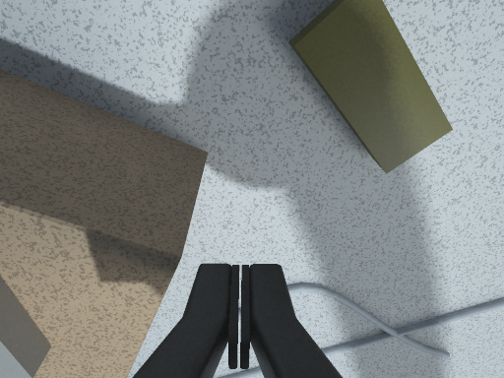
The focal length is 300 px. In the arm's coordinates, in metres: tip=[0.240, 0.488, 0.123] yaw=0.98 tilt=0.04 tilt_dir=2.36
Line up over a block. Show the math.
Block: pixel (372, 80)
Spot straight below the gripper: (241, 162)
Error right in the picture ~ 0.054 m
Error up in the picture ~ 0.048 m
Picture right, in the arm's axes = (cos(yaw), sin(yaw)) = (cos(0.98), sin(0.98)) = (0.557, 0.830)
Picture up, in the arm's axes = (-sin(yaw), cos(yaw)) = (-0.830, 0.557)
Move = error right * picture right + error up * picture up = 0.054 * (0.557, 0.830) + 0.048 * (-0.830, 0.557) = (-0.010, 0.072) m
New position = tip + move = (0.240, 0.488) + (-0.010, 0.072) = (0.230, 0.560) m
Length of the move = sqrt((-0.010)**2 + 0.072**2) = 0.073 m
Already lined up (within 0.02 m)? 0.073 >= 0.02, so no
